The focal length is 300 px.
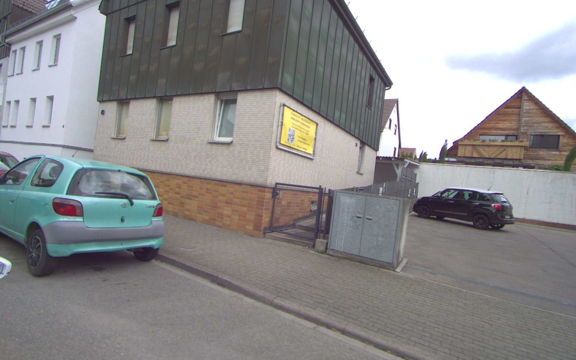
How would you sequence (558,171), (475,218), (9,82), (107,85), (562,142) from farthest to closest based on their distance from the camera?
(562,142) → (558,171) → (9,82) → (475,218) → (107,85)

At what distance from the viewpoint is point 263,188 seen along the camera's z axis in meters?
7.05

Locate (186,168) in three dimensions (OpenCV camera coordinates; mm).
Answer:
(-2976, -554, 8535)

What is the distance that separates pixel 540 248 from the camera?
9305mm

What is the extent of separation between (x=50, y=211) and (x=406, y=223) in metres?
5.74

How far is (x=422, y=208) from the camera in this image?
14849 millimetres

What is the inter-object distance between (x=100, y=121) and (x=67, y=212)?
29.7ft

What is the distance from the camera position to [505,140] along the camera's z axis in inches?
936

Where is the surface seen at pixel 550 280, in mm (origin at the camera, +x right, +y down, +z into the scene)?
(5296, 1790, 5993)

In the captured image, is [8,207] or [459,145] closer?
[8,207]

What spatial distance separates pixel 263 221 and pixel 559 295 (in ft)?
18.7

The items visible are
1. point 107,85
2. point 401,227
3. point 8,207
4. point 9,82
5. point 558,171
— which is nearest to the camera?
point 8,207

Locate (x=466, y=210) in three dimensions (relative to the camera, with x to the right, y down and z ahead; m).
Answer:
(7.80, 0.95, 13.01)

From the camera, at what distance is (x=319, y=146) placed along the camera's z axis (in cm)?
922

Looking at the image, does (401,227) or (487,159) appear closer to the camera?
(401,227)

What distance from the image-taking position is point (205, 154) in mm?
8197

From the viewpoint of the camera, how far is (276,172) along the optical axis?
290 inches

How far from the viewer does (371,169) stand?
1427cm

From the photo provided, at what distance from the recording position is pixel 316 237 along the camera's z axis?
21.3ft

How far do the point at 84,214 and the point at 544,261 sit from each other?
10044mm

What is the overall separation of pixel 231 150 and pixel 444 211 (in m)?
11.0

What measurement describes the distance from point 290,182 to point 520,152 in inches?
949

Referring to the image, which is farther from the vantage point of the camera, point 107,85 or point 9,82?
point 9,82
